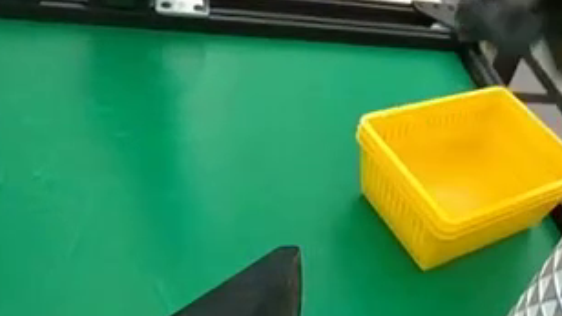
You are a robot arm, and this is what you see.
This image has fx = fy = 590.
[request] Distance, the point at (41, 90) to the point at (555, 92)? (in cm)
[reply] about 238.7 centimetres
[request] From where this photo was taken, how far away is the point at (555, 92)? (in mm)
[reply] about 2438 millimetres
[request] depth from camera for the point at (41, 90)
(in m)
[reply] about 0.520 metres
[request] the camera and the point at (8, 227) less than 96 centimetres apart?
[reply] yes
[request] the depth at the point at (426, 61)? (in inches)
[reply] about 25.7 inches
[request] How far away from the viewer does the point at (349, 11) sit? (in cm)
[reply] about 68.6 centimetres
